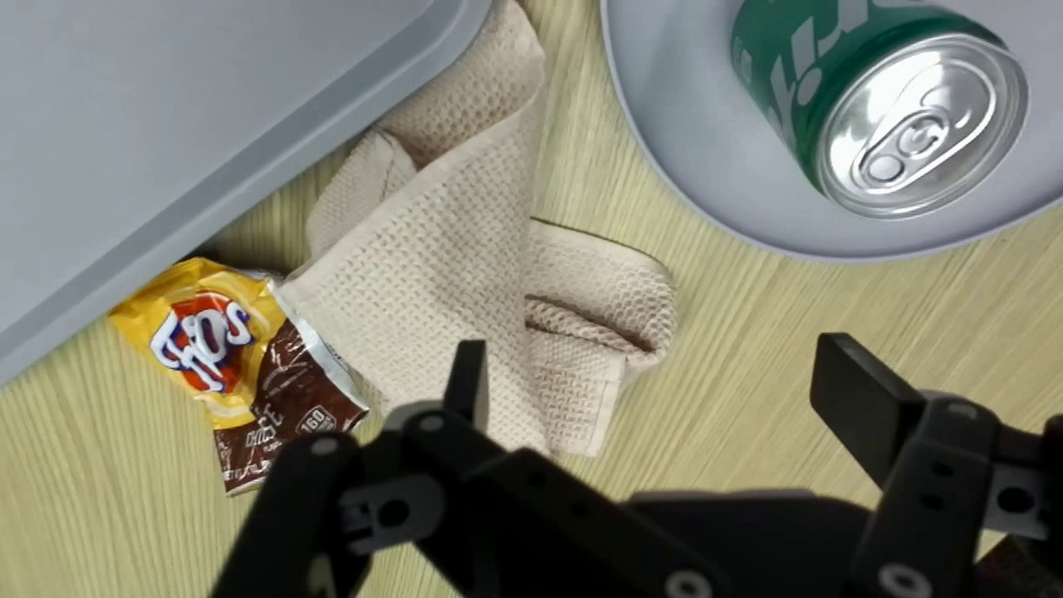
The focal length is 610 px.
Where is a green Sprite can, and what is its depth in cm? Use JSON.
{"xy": [884, 81], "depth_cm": 15.7}
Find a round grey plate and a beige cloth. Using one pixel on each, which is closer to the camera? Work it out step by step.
Round grey plate: at (717, 154), depth ~ 27.5 cm
Beige cloth: at (437, 268), depth ~ 24.5 cm
Compare the depths: 24.5 < 27.5
Closer to the camera: beige cloth
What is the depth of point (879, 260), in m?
0.297
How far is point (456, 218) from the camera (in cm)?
24.2
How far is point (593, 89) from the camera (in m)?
0.264
